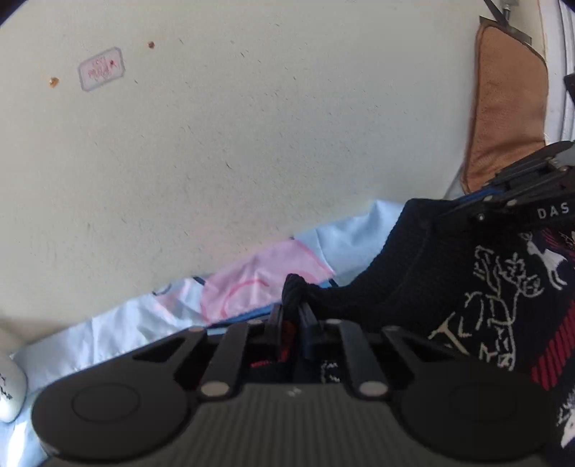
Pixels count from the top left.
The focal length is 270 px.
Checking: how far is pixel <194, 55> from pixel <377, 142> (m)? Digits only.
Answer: 0.182
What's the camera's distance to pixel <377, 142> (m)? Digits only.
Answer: 0.239
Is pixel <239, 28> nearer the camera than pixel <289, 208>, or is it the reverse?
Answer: pixel <239, 28>
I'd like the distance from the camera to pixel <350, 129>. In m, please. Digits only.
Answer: 0.222
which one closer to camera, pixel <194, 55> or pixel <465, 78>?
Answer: pixel <194, 55>
